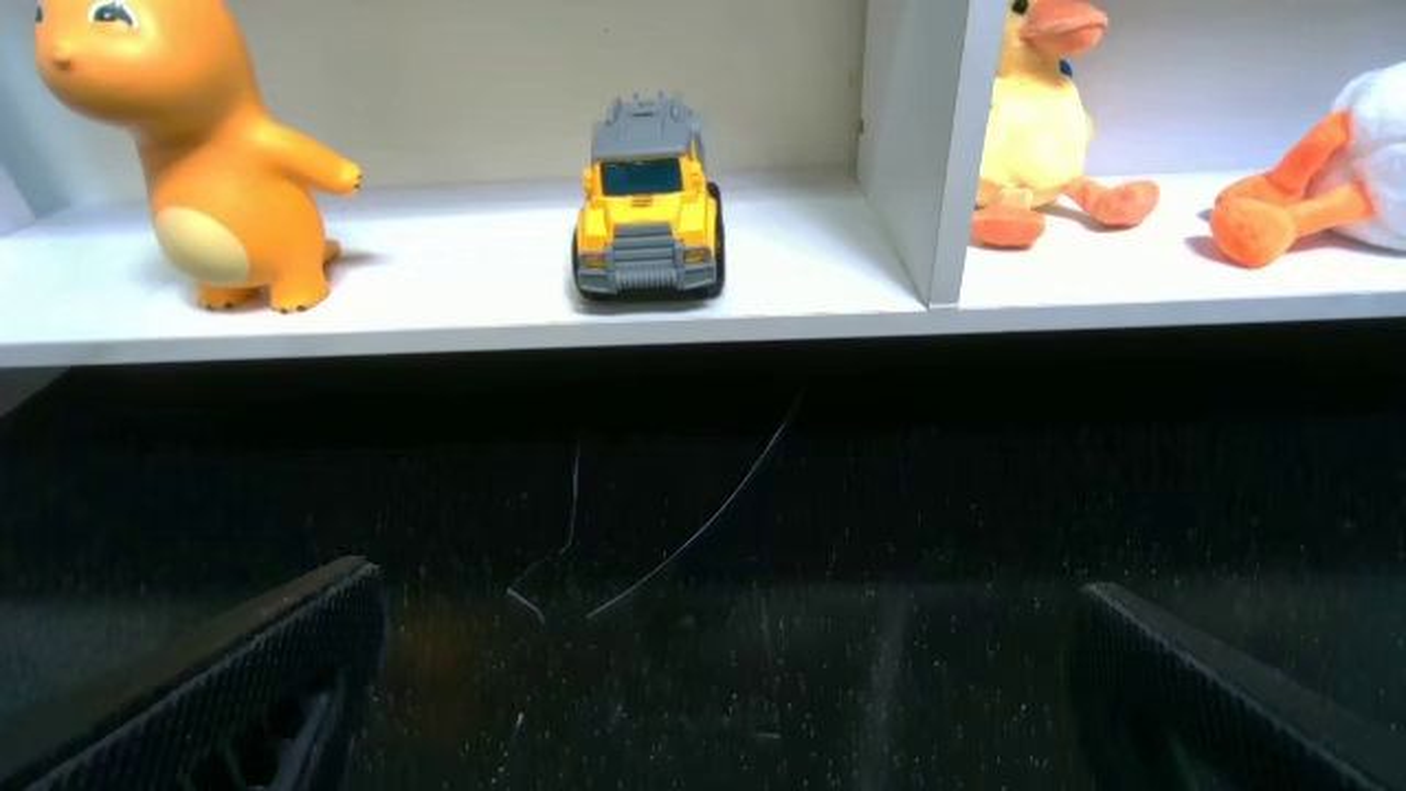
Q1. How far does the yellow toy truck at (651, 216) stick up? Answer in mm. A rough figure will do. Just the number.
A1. 69

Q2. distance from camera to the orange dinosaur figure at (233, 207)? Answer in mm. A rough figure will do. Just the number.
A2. 287

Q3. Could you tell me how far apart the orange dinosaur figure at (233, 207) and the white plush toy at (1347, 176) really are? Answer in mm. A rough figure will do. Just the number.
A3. 457

